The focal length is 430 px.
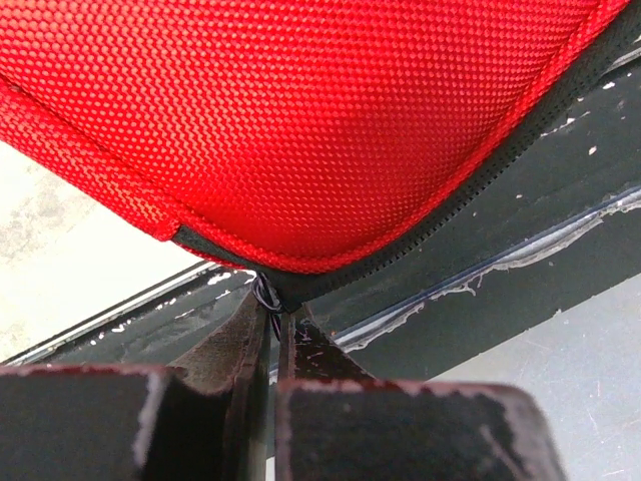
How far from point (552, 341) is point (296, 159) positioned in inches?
9.14

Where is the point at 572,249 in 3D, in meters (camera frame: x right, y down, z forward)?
(0.133, 0.005, 0.234)

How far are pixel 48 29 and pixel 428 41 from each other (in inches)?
2.93

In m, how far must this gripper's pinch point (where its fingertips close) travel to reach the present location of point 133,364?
0.108

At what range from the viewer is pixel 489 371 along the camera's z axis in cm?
25.9

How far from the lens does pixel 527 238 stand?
230mm

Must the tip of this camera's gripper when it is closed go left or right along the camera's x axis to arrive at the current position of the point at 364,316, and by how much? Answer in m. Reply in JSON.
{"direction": "right", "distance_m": 0.036}

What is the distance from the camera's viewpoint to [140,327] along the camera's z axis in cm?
20.2

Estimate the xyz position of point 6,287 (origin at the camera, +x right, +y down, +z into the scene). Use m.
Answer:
(-0.138, 0.021, 0.182)

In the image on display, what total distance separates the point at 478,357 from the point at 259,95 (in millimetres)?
216

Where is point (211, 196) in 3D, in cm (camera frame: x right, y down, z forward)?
(-2.4, -1.0, 9.5)

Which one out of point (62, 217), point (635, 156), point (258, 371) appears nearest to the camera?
point (258, 371)

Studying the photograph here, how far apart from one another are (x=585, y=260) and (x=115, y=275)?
0.241 meters

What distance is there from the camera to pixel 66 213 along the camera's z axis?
0.576ft

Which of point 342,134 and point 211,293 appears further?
point 211,293

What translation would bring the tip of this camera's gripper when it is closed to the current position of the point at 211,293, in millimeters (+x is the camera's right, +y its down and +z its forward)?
(-38, 7, 55)

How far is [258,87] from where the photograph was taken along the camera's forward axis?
89 millimetres

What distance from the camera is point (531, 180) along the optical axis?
0.217 meters

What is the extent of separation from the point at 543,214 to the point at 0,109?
0.229m

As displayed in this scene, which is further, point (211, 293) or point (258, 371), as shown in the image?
point (211, 293)

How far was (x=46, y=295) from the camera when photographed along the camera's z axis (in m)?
0.188

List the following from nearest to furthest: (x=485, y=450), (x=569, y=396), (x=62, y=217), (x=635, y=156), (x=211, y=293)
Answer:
(x=485, y=450), (x=62, y=217), (x=211, y=293), (x=635, y=156), (x=569, y=396)

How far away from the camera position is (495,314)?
241 millimetres

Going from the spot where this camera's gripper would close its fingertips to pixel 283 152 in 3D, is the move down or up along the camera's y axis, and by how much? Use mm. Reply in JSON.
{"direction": "up", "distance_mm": 38}

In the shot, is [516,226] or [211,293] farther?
[516,226]

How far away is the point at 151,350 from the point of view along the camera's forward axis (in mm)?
208
